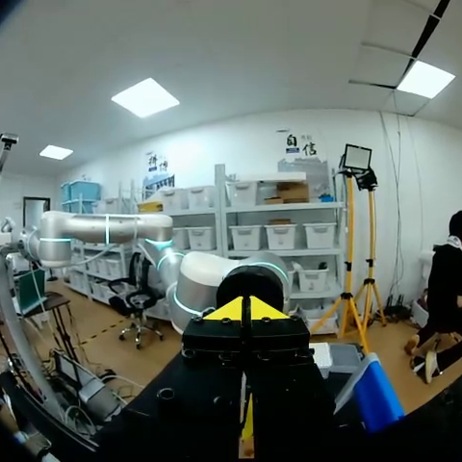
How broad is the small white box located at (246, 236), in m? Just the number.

0.26

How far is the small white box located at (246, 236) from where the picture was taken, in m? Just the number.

1.87

